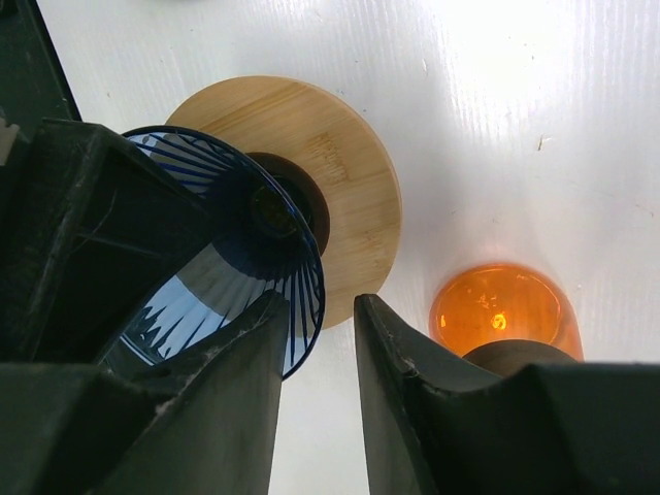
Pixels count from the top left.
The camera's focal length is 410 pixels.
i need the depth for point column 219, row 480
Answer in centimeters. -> 7.0 centimeters.
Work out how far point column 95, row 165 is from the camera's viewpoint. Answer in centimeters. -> 9.4 centimeters.
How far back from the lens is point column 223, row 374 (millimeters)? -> 70 millimeters.
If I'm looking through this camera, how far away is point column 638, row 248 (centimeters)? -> 23.7 centimeters.
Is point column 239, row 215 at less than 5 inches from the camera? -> No.
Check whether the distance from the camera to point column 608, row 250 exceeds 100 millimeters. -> Yes.
